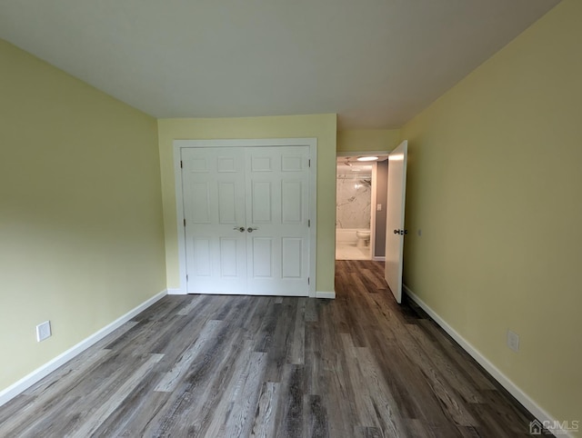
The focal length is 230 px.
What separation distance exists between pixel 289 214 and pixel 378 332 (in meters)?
1.63

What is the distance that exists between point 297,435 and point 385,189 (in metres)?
4.44

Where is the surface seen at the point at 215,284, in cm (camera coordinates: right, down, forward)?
(-105, 91, 312)

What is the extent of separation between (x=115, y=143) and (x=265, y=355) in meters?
2.52

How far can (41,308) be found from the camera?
1685 mm

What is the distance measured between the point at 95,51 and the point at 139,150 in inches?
46.9

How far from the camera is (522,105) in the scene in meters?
1.43

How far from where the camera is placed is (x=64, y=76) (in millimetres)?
1813

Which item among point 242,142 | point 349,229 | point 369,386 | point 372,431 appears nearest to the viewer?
point 372,431

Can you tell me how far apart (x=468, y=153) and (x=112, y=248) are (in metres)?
3.43

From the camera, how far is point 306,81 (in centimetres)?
198

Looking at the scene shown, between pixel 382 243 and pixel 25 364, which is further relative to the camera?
pixel 382 243

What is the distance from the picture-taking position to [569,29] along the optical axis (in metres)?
1.16

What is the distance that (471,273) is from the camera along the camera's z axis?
6.23ft

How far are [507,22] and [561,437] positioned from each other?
230 cm

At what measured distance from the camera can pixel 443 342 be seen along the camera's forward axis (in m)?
2.08

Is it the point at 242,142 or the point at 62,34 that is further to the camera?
the point at 242,142

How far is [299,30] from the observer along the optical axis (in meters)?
1.39

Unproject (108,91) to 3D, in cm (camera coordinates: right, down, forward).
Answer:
(-174, -122, 216)

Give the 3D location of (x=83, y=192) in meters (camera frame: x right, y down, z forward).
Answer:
(-1.82, -0.23, 1.98)

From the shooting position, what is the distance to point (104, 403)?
4.78ft

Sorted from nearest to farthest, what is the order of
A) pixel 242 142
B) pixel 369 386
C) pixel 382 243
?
pixel 369 386 → pixel 242 142 → pixel 382 243

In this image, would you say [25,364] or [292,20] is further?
[25,364]
